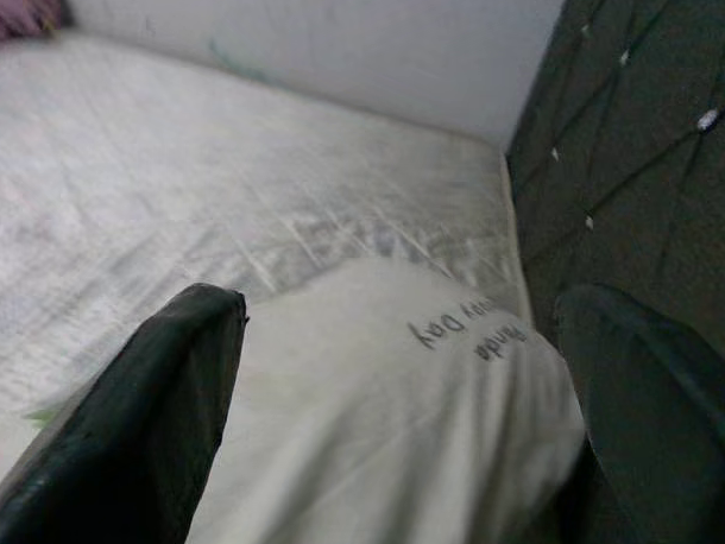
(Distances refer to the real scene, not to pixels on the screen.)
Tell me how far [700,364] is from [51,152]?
3.139 feet

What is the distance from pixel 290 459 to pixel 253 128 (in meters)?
0.864

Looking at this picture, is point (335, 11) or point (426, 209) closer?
point (426, 209)

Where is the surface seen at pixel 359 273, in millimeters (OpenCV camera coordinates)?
(-3, 2, 521)

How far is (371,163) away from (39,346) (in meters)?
0.679

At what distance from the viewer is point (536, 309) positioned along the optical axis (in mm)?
669

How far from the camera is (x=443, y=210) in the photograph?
89.9 cm

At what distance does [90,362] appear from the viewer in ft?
1.658

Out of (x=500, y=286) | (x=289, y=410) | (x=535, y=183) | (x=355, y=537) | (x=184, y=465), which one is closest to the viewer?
(x=184, y=465)

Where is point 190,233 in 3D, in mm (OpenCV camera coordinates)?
(-252, -57, 709)

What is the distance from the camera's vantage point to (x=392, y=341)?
0.393m

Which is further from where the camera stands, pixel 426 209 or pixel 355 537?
pixel 426 209

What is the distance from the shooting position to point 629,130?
54.7 centimetres

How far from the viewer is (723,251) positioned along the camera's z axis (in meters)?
0.341

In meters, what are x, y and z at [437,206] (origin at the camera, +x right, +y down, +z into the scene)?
(0.143, -0.124, 0.911)

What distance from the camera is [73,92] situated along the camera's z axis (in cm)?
100.6

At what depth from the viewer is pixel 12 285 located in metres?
0.567

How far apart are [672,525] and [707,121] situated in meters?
0.450

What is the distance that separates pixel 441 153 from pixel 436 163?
2.33 inches

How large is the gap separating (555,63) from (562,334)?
3.342 ft

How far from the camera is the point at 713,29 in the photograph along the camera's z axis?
0.443 metres

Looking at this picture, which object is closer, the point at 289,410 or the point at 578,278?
the point at 289,410

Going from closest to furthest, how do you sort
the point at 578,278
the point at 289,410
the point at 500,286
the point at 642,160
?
the point at 289,410, the point at 642,160, the point at 578,278, the point at 500,286
